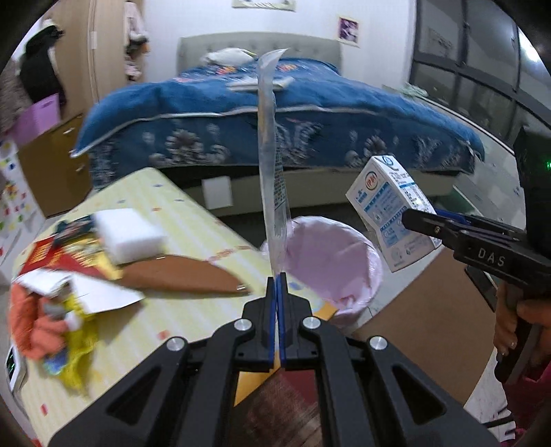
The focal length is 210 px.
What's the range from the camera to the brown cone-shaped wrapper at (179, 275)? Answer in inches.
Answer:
The depth is 8.2in.
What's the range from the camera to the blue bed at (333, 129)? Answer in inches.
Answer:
The depth is 21.8in.
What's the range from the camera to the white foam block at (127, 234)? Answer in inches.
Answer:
The depth is 7.9in.
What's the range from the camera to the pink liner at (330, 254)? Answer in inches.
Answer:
The depth is 22.9in.
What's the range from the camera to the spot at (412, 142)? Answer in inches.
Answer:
The depth is 24.8in.
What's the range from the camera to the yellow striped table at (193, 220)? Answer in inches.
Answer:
The depth is 11.7in.
